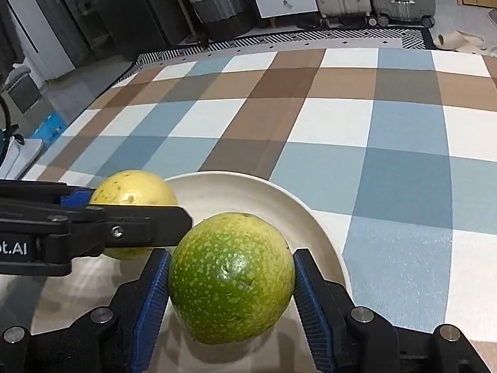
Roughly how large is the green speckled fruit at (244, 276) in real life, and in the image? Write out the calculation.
Physical size ≈ 4.6 cm
Opposite edges: (169, 284), (294, 271)
Size in the image = √((294 - 169)² + (284 - 271)²) = 126 px
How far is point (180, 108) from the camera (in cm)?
35.4
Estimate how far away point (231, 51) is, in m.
1.66
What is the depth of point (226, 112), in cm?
31.2
